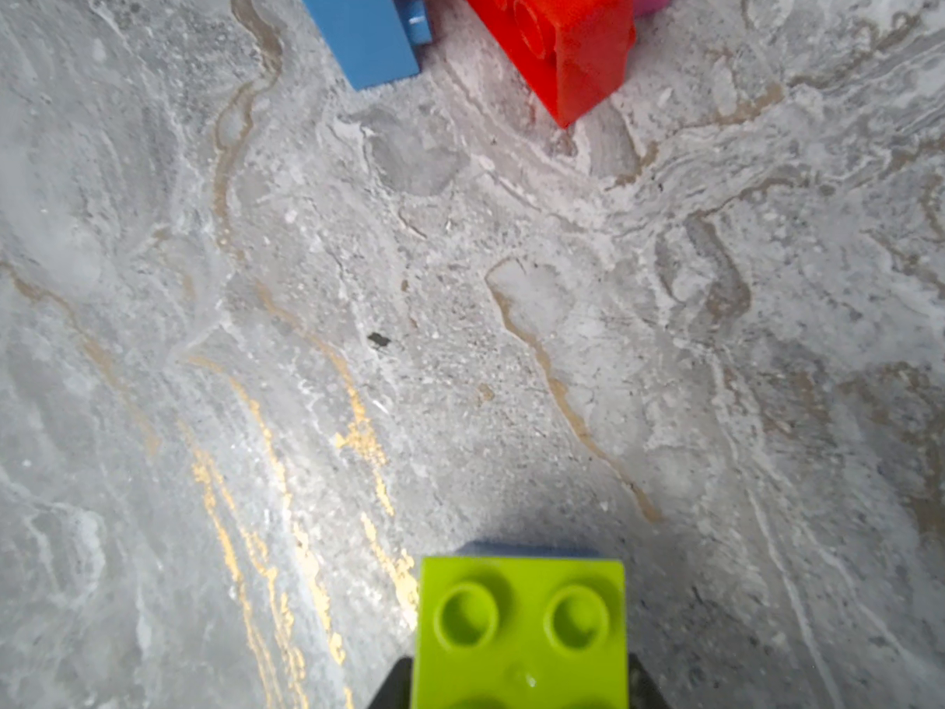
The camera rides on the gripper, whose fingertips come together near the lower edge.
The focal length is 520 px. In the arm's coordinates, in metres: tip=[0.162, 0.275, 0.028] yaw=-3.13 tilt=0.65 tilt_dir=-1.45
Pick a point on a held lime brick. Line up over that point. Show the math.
Held lime brick: at (518, 683)
Going straight down, the gripper lands at: (523, 689)
Error right in the picture ~ 0.000 m
Error up in the picture ~ 0.006 m
Picture right, in the arm's axes = (cos(yaw), sin(yaw)) = (cos(-3.13), sin(-3.13)) = (-1.000, -0.012)
Picture up, in the arm's axes = (-sin(yaw), cos(yaw)) = (0.012, -1.000)
Move = error right * picture right + error up * picture up = 0.000 * (-1.000, -0.012) + 0.006 * (0.012, -1.000) = (0.000, -0.006) m
Target = tip + move = (0.162, 0.275) + (0.000, -0.006) = (0.162, 0.269) m
Distance to move = sqrt(0.000**2 + (-0.006)**2) = 0.006 m
Lined up before moving (within 0.02 m)? 0.006 < 0.02, so yes
